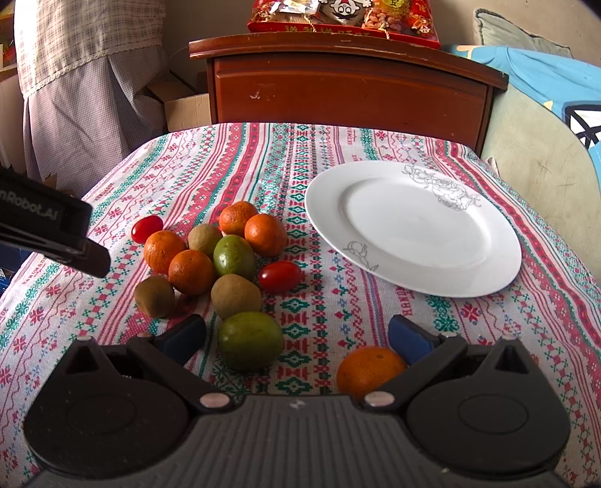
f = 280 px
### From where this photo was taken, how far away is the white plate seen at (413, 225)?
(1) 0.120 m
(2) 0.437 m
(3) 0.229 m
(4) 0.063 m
3

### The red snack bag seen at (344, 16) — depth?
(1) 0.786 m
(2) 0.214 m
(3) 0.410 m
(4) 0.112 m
3

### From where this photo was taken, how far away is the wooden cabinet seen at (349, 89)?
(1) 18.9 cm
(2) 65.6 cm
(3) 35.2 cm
3

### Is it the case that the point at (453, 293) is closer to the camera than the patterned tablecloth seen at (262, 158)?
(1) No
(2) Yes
2

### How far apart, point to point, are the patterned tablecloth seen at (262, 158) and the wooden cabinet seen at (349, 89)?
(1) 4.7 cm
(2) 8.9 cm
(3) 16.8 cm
3

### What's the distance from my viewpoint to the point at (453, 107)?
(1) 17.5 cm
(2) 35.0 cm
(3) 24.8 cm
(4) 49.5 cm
2

